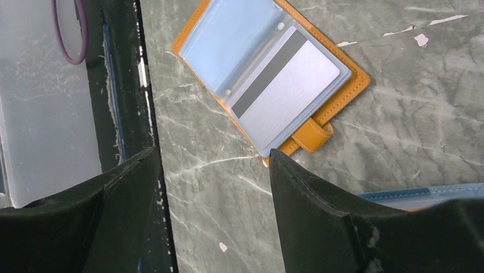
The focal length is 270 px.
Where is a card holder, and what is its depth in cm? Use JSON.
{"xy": [275, 74], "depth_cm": 21.5}
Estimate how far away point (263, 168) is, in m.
0.243
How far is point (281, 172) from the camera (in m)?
0.114
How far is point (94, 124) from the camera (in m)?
0.389
